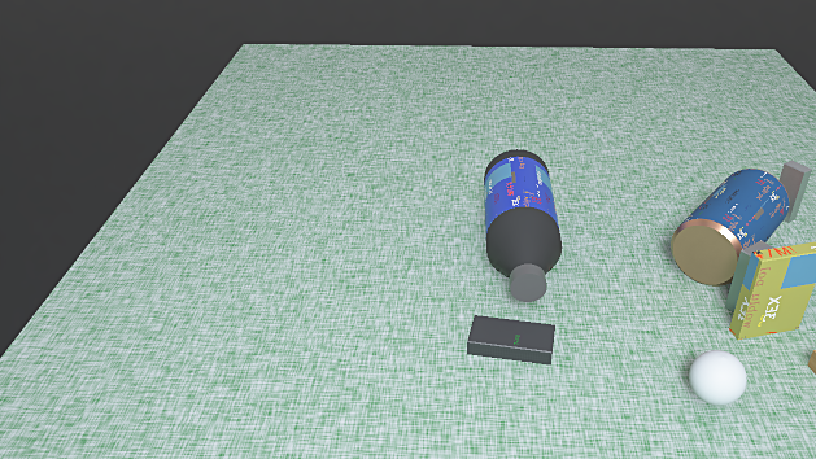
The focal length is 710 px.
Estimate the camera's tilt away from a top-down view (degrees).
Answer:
roughly 56°
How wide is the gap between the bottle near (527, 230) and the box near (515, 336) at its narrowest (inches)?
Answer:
roughly 0.7 inches
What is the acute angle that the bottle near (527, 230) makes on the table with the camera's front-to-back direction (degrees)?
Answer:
roughly 6°
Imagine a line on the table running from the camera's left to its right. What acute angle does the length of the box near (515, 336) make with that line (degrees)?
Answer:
roughly 14°
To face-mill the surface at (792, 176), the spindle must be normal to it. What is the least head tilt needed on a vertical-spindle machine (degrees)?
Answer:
roughly 90°
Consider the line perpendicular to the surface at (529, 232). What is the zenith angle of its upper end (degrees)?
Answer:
roughly 30°
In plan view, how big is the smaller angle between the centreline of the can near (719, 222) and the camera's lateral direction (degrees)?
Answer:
roughly 48°
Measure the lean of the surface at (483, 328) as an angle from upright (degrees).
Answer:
roughly 90°
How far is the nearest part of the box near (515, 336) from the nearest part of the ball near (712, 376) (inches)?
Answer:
roughly 4.0 inches
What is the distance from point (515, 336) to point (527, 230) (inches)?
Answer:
roughly 3.7 inches
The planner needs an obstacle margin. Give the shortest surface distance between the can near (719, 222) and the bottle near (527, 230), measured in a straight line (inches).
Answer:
roughly 3.9 inches
